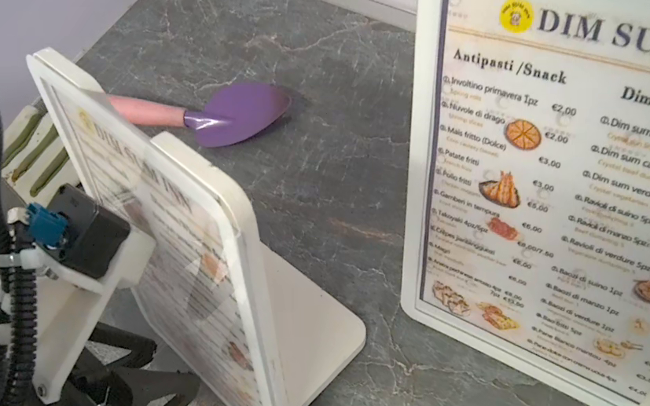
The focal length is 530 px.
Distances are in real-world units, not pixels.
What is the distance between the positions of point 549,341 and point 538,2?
0.178 meters

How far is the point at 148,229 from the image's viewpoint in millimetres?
283

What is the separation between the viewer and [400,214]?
42.2cm

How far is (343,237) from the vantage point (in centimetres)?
42.3

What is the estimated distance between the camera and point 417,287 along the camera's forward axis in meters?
0.348

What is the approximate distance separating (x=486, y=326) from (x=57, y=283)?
0.809 ft

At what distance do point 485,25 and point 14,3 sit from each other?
1.901 feet

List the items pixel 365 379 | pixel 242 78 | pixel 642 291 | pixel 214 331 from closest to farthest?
pixel 642 291 < pixel 214 331 < pixel 365 379 < pixel 242 78

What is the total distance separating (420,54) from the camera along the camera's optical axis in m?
0.259

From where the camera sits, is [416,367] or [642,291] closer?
[642,291]

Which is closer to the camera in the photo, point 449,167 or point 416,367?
point 449,167

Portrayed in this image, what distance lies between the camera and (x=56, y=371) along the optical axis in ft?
0.736

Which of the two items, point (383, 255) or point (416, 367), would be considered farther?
point (383, 255)

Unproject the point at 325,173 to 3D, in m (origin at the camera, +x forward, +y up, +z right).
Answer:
(0.462, 0.021, -0.001)

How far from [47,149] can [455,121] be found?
1.480ft

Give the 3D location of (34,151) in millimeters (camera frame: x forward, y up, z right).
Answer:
(557, 48, -306)

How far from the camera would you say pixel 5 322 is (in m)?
0.214

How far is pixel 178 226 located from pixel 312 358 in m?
0.161

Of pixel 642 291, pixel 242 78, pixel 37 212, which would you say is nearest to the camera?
pixel 37 212

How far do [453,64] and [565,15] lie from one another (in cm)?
4.9

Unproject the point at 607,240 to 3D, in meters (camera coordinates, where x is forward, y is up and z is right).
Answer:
(0.253, -0.018, 0.130)

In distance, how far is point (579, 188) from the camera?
248mm

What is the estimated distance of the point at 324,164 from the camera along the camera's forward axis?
467 mm
